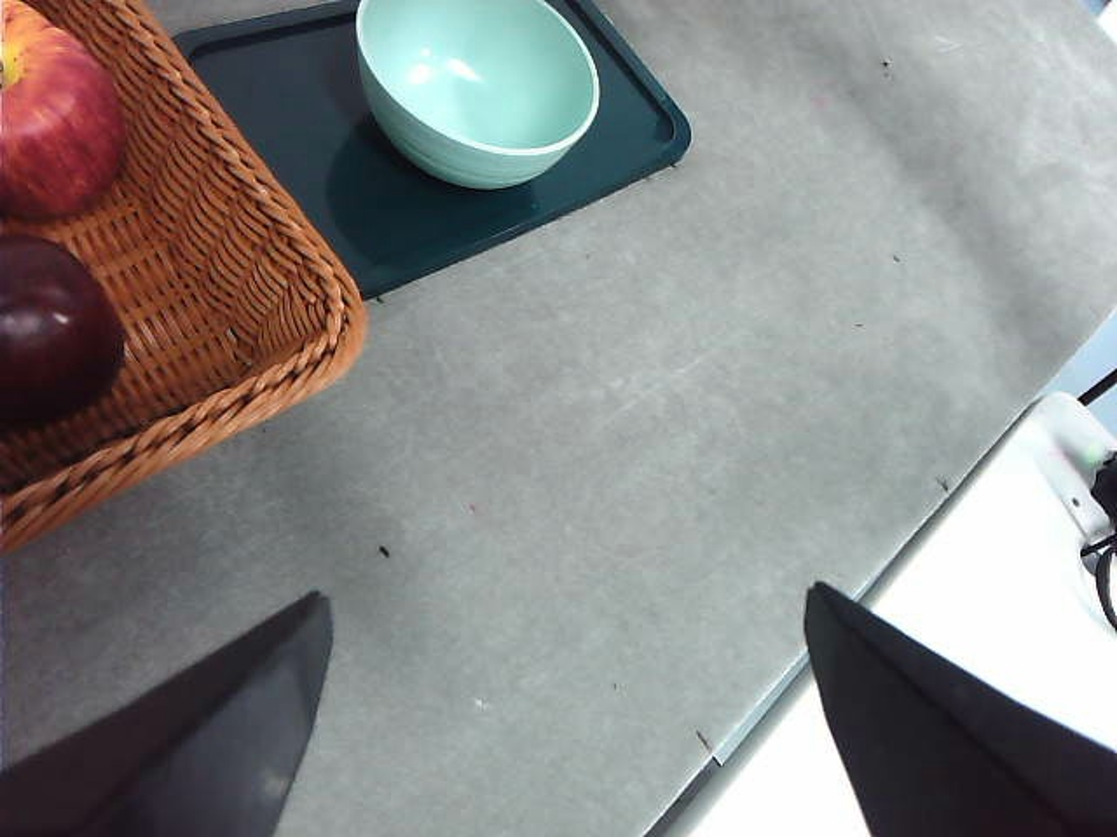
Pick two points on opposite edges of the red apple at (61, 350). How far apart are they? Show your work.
True size ≈ 5.6 cm
Edges: (61, 248), (61, 415)
Apparent size = 415 - 248 = 167 px
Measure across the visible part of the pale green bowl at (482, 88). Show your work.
True size ≈ 11.6 cm
Edges: (367, 94), (599, 94)
Apparent size = 599 - 367 = 232 px
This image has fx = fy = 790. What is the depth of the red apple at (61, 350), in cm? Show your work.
Distance = focal length * true size / apparent size = 790 * 5.6 / 167 = 26.5 cm
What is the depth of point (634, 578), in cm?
36.6
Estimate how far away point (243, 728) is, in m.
0.095
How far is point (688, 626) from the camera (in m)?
0.366
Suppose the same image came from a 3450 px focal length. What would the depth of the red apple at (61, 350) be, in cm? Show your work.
Distance = focal length * true size / apparent size = 3450 * 5.6 / 167 = 115.7 cm
